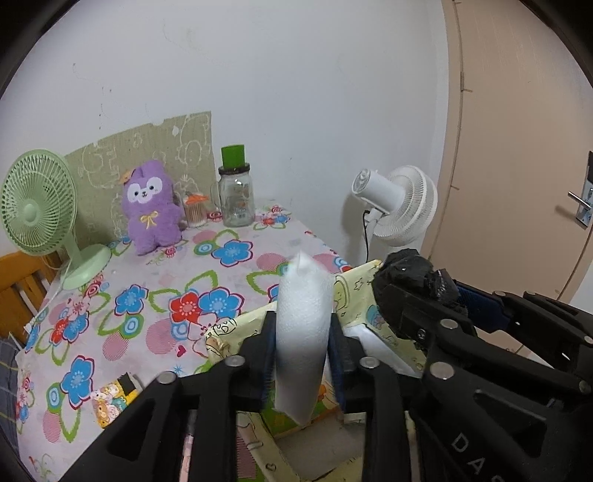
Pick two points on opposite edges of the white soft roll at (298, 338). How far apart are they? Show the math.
Real size ≈ 2.2 cm
Edges: (275, 335), (328, 342)
Size in pixels = √((328 - 275)² + (342 - 335)²) = 53 px
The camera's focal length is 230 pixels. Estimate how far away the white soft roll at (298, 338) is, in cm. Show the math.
Depth = focal length · real size / size in pixels = 230 · 2.2 / 53 = 9.5 cm
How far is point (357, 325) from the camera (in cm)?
27.7
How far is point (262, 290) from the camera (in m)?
0.34
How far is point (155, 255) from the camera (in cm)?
42.5
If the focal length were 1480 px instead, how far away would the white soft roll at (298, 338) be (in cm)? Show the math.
Depth = focal length · real size / size in pixels = 1480 · 2.2 / 53 = 61.4 cm
